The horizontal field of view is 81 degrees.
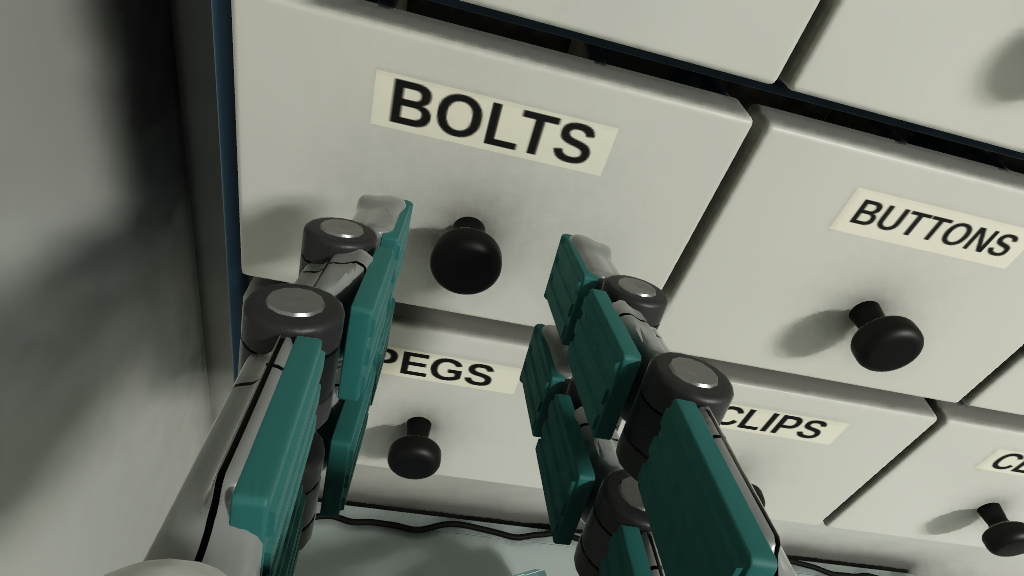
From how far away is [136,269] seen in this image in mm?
336

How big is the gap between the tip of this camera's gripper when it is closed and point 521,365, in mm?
94

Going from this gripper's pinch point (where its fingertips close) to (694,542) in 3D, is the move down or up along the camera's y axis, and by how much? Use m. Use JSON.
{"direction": "down", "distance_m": 0.023}

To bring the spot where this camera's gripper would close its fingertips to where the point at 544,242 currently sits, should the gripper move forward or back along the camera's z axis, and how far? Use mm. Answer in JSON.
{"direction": "forward", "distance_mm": 52}

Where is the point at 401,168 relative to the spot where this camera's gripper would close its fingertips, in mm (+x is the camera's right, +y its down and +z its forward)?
(-23, -47, 34)

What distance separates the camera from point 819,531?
68.5cm

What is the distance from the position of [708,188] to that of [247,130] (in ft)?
0.46

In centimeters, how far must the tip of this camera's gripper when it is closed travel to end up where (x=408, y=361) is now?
9.5

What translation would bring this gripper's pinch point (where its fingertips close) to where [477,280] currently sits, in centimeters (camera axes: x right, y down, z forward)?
(0.0, -1.3, 3.4)

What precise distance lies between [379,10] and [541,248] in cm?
8.7

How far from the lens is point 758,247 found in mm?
203

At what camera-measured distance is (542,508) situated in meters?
0.65

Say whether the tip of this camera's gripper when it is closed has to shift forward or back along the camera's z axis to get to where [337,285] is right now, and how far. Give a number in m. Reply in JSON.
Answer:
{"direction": "back", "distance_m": 0.043}

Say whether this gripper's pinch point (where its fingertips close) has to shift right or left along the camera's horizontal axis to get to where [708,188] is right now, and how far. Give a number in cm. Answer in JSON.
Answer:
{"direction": "right", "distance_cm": 7.2}

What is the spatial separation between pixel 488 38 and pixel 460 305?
0.09 m

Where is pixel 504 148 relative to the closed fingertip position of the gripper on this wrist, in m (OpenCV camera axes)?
(0.008, -0.052, 0.029)

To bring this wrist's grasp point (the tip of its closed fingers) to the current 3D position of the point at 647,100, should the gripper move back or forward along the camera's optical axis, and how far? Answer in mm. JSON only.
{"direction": "forward", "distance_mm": 21}

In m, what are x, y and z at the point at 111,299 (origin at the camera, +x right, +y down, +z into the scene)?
(-0.210, 0.006, 0.314)

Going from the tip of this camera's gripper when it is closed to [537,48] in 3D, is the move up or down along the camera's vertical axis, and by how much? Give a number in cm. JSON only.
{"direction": "up", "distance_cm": 8.0}

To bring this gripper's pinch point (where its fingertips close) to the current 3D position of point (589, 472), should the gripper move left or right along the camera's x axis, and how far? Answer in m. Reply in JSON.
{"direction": "right", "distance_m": 0.025}
